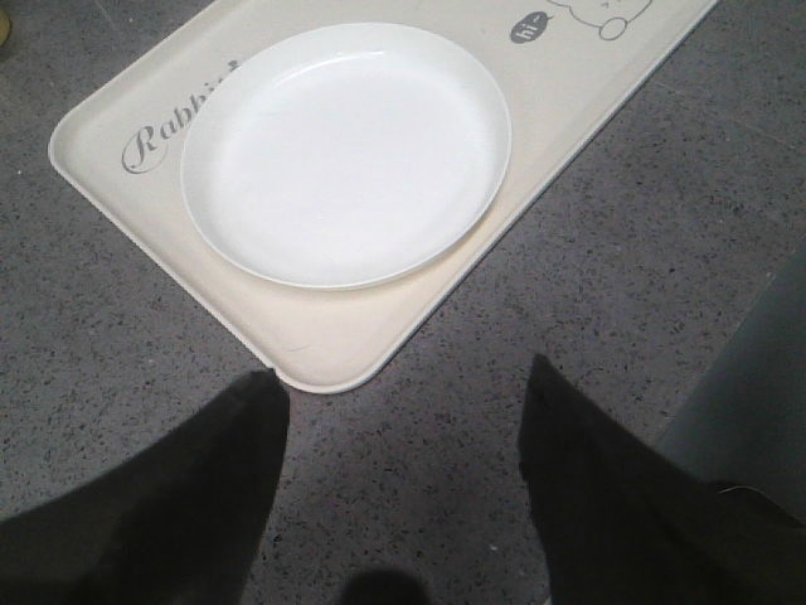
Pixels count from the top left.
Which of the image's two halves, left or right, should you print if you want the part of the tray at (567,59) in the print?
right
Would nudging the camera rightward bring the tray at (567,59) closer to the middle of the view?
yes
